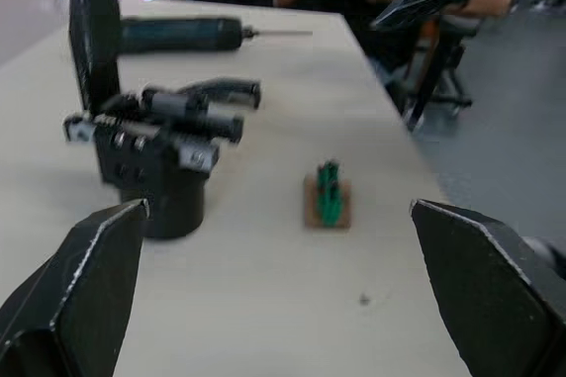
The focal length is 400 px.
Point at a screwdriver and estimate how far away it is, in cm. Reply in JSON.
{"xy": [211, 35], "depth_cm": 44.0}
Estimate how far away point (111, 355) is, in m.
0.07
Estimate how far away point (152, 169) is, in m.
0.18
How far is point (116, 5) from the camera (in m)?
0.18
